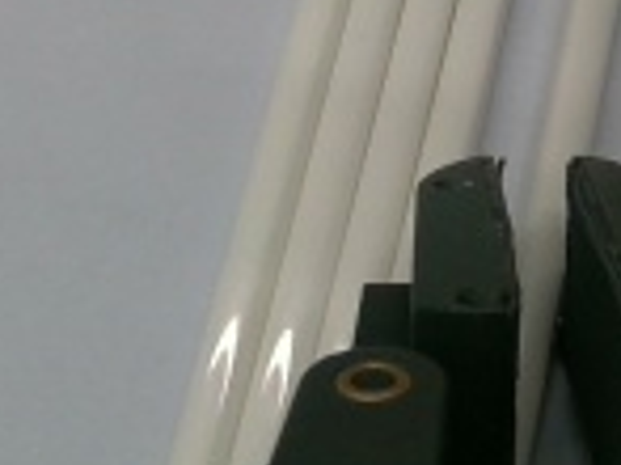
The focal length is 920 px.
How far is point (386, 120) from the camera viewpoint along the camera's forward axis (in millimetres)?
122

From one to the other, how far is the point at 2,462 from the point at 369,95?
0.064 m

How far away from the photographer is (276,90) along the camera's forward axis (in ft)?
0.423

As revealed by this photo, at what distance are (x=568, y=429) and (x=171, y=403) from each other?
5.0 cm

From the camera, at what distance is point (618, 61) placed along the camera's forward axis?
0.125 m

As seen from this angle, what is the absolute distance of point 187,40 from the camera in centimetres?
14.1

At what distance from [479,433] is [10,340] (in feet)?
0.235

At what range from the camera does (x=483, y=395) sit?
7.4 cm

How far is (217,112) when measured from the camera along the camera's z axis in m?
0.134

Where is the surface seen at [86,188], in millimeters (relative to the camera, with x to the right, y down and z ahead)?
(-30, -6, 133)

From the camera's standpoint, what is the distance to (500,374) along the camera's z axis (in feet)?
0.242

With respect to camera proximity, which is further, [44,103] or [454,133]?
[44,103]

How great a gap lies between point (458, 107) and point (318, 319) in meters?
0.033

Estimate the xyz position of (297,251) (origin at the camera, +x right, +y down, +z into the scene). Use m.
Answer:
(-0.001, 0.002, 0.117)

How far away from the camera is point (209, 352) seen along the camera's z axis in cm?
11.5

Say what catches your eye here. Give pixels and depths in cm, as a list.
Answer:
- lone chopstick (597, 10): 12.6 cm
